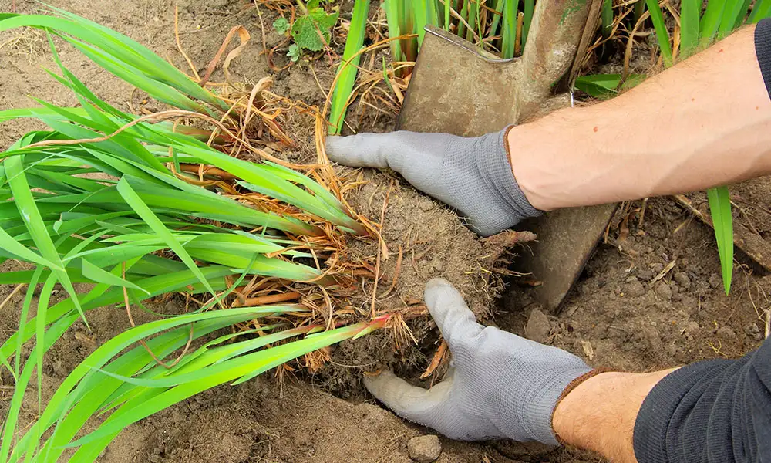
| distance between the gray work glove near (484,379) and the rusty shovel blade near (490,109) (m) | 0.268 |
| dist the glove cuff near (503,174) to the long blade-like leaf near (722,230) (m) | 0.205 |
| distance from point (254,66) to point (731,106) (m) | 0.496 |
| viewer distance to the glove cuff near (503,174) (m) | 0.687 |
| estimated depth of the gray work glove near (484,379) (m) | 0.663 |
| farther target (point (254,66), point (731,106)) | point (254,66) |
